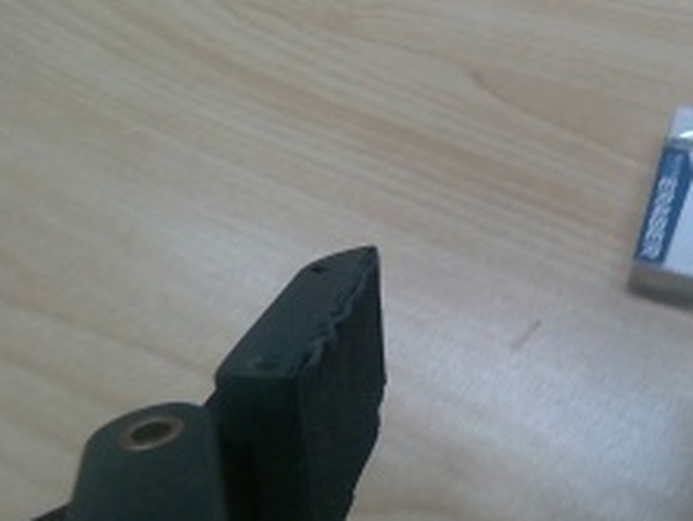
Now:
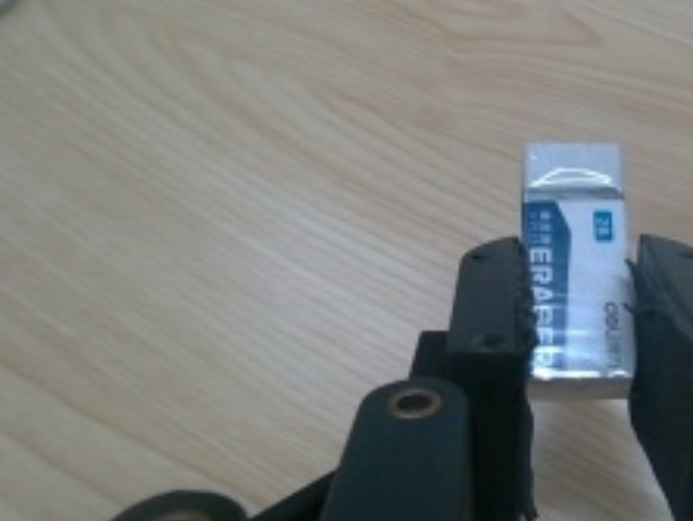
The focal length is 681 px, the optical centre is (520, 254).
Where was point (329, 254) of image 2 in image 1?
[240, 144]
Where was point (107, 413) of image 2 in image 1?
[28, 297]
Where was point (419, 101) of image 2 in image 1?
[324, 6]
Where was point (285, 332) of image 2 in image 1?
[200, 214]
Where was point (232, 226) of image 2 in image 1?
[145, 126]
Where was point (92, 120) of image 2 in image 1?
[1, 40]
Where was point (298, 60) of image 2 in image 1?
out of view
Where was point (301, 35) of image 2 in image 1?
out of view
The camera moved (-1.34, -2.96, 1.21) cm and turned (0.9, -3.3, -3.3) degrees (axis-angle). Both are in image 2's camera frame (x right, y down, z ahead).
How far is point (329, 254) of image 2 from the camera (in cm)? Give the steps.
In image 1: (240, 144)
Lens distortion: small
Without the rotation = (240, 144) rotated by (-0.9, 3.3, 3.3) degrees = (292, 143)
Parallax in y = 143 - 254 = -111 px
Pixels from centre = 143 - 254 = -111 px
Depth = (focal length · move down - pixels from centre · move ahead) / parallax = (681 · (-2.96) - (-111) · 1.21) / (-111) = (-2015.76 - (-134.31)) / (-111) = -1881.45 / (-111) = 16.9 cm
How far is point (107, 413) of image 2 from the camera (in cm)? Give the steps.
In image 1: (28, 297)
Lens distortion: small
Without the rotation = (28, 297) rotated by (-0.9, 3.3, 3.3) degrees = (83, 280)
Parallax in y = 280 - 413 = -133 px
Pixels from centre = 280 - 254 = 26 px
Depth = (focal length · move down - pixels from centre · move ahead) / parallax = (681 · (-2.96) - 26 · 1.21) / (-133) = (-2015.76 - 31.46) / (-133) = -2047.22 / (-133) = 15.4 cm
